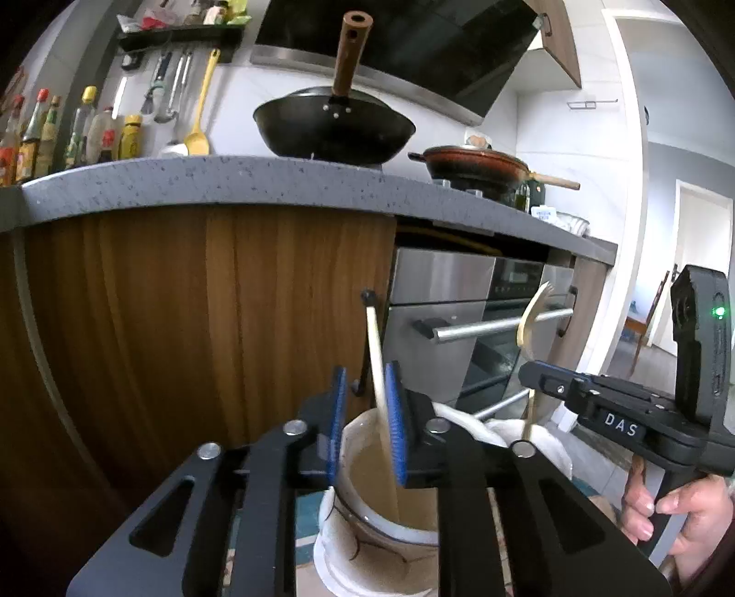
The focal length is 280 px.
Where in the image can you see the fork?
(531,322)

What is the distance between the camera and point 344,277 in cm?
32.3

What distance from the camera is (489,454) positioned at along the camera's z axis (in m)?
0.07

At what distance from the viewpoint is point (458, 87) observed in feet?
2.54

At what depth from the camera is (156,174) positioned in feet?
0.56

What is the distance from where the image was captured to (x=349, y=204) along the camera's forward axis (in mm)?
265

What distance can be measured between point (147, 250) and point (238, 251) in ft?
0.32

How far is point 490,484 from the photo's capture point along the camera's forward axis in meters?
0.07

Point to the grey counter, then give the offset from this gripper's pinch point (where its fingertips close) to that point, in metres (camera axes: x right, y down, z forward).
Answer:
(276, 179), offset (-0.081, -0.145, 0.095)

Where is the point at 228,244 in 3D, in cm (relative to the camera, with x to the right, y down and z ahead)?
(-13.7, -5.7, 25.0)

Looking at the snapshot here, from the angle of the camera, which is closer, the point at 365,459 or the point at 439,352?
the point at 365,459

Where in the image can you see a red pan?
[473, 166]

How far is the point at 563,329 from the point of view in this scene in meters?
0.69

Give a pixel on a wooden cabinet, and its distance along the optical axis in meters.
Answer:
(184, 322), 0.251 meters

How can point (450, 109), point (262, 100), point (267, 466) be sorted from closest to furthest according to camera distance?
point (267, 466) < point (262, 100) < point (450, 109)

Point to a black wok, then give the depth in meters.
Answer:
(336, 124), 0.419 meters

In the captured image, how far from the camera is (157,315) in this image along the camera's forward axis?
234 millimetres

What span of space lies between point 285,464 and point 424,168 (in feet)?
3.52

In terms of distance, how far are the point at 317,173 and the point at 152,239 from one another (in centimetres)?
17.3

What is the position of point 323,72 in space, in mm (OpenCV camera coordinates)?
(-136, -716, 654)

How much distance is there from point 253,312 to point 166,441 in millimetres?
230

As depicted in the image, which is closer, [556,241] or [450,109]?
[556,241]
